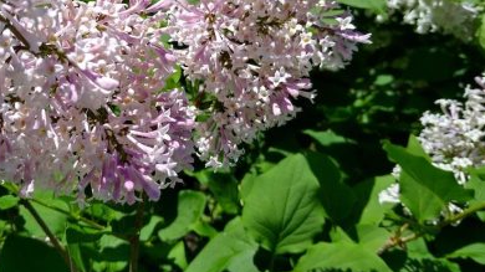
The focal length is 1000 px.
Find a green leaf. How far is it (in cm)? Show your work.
Pixel: (285, 206)
Edges: (275, 253), (296, 154)
Size in pixels = sqrt((296 - 275)^2 + (253 - 154)^2) = 101 px
Real size: about 5.3 cm
Distance from the camera = focal length * real size / size in pixels = 1000 * 5.3 / 101 = 52.5 cm
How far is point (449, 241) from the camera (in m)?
0.518
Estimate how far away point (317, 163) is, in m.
0.540
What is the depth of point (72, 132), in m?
0.393
